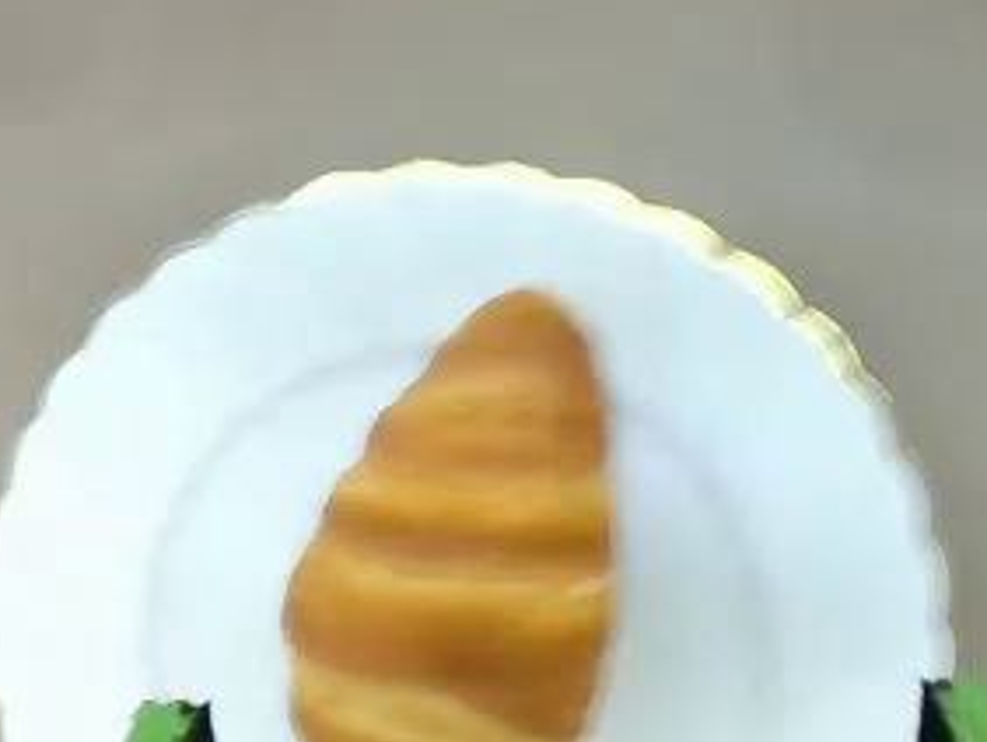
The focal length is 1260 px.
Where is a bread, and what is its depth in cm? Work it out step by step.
Position in the image: (453, 579)
Edge pixels: (317, 533), (599, 674)
Apparent size = sqrt((599 - 317)^2 + (674 - 533)^2) = 315 px
Actual size ≈ 6.5 cm
Distance from the camera = focal length * actual size / apparent size = 1260 * 6.5 / 315 = 26.0 cm
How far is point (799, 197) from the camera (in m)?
0.279
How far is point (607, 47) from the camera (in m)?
0.281
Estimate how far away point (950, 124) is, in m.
0.276
